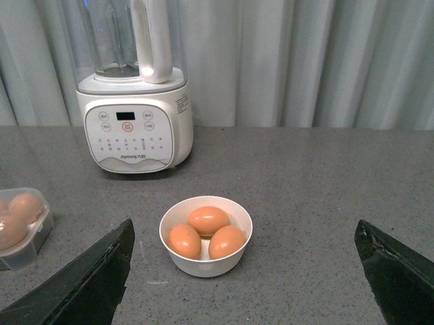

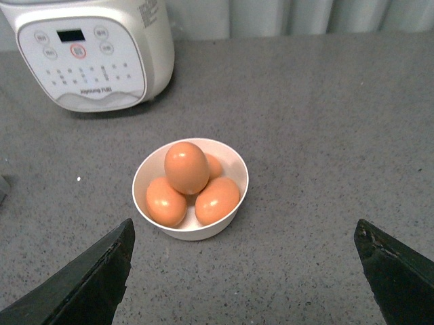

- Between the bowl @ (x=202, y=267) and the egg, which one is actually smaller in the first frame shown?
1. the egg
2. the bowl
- 1
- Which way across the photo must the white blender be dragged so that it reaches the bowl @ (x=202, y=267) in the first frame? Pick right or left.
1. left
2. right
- 2
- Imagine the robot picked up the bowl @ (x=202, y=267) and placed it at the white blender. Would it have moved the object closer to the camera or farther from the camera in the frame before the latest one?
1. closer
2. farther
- 2
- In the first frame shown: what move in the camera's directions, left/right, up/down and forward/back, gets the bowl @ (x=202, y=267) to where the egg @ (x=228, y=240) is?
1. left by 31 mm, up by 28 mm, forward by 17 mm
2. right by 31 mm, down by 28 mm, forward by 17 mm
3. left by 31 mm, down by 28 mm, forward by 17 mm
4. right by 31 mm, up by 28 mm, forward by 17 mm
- 4
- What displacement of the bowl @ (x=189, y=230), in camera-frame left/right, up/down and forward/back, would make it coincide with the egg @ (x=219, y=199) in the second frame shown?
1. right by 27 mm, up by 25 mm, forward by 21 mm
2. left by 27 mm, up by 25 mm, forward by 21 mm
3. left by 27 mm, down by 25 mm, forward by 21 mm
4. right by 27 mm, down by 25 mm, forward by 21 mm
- 1
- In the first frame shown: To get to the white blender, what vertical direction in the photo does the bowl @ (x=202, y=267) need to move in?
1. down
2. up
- 2
